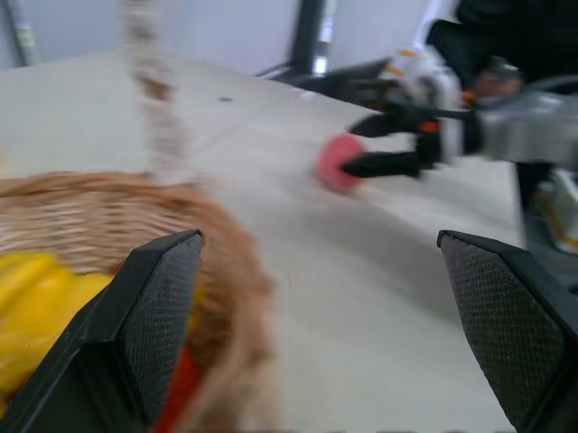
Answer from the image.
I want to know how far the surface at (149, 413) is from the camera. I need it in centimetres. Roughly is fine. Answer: Around 7 centimetres.
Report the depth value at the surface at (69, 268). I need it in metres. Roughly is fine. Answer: Around 0.23 metres.
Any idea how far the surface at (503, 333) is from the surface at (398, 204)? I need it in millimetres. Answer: roughly 349 millimetres
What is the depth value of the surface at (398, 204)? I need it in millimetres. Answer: That's 411 millimetres.
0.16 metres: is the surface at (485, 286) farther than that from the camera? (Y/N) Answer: N
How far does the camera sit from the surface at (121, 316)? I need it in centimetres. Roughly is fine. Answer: Close to 6 centimetres.
